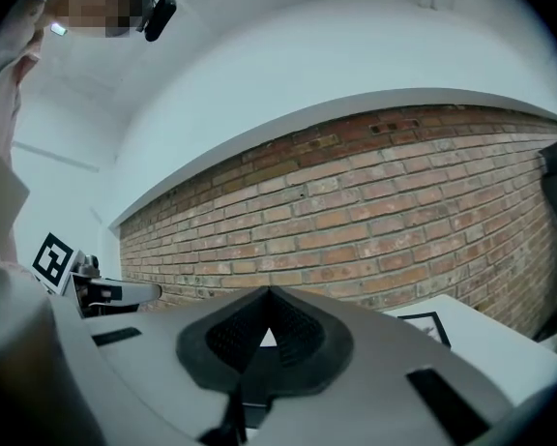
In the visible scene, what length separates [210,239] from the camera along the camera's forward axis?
2.065 feet

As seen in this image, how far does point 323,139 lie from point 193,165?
1.846 feet

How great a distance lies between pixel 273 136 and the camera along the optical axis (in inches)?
19.82

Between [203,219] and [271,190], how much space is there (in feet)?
1.211

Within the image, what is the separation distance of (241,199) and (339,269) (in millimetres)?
457

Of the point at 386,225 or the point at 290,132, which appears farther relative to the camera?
the point at 290,132

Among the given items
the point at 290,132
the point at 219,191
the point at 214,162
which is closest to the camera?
the point at 290,132

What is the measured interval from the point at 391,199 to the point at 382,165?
0.398 feet

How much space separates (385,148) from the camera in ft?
1.373

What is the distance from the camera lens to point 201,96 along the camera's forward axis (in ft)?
1.942

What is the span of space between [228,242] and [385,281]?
0.591 metres

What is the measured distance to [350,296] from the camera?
1.369 feet

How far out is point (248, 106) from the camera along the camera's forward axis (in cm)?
46.1

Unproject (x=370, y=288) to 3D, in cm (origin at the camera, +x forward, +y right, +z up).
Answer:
(39.9, 29.1, -20.9)

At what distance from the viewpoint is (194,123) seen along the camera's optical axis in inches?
22.26

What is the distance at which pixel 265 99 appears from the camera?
1.439 feet

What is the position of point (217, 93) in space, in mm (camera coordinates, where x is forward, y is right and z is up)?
(545, -306, 651)

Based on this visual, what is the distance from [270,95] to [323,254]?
1.989 feet

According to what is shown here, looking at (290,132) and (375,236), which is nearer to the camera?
(375,236)

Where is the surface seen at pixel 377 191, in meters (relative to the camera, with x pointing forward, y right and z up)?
(0.422, 0.326, 0.102)

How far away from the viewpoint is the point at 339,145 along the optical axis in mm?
476

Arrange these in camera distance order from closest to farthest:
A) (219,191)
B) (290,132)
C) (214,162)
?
1. (290,132)
2. (214,162)
3. (219,191)

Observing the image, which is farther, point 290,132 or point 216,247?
point 216,247
